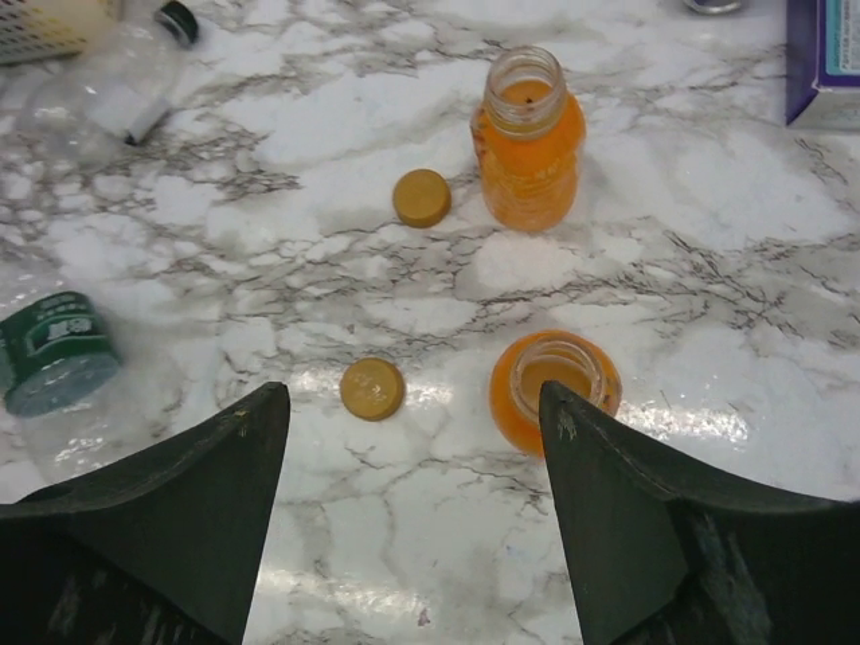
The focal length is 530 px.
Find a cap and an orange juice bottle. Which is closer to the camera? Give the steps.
Cap: pixel (422, 194), depth: about 35.8 cm
Orange juice bottle: pixel (527, 121), depth: about 25.4 cm
Comparison: 25.4 < 35.8
Closer to the camera: orange juice bottle
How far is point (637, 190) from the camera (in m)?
0.344
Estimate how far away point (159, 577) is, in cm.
7.9
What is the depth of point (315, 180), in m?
0.389
